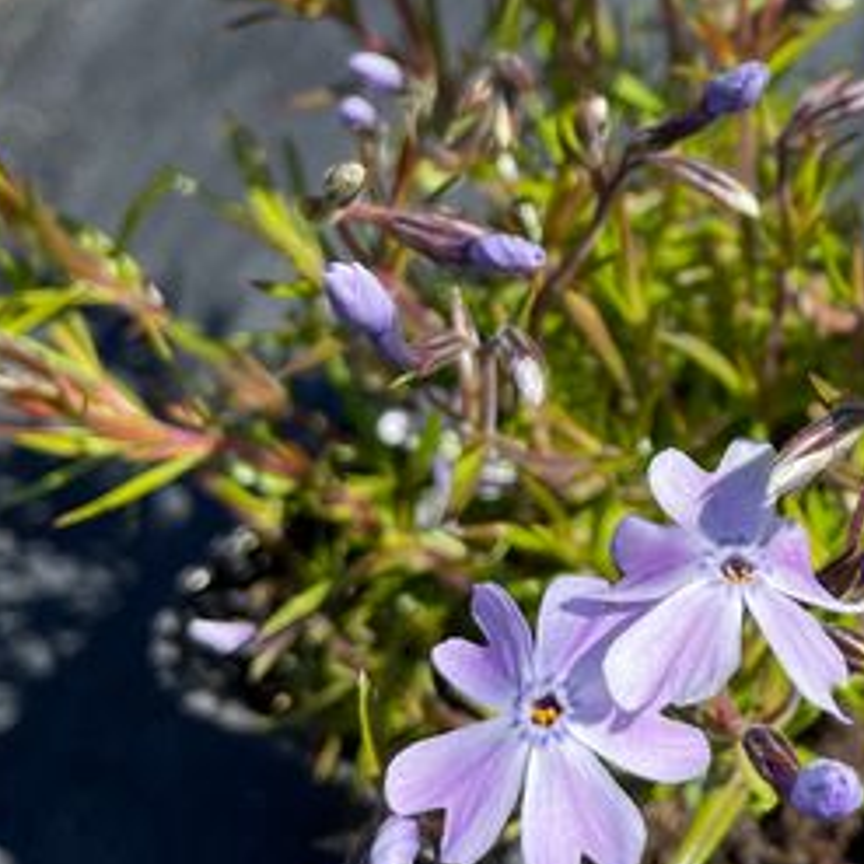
Teleop here, how wide is the purple flower bud located at [459, 243] so I can set the jaws? Answer: 4 mm
dist the flower petal located at [575, 820] to the purple flower bud located at [459, 243]? Answer: 48 mm
How big is the purple flower bud located at [459, 243] along its longest side? Answer: 15 mm
Tell me the distance from the viewpoint to the light purple flower located at [540, 746]. Answer: 240 mm
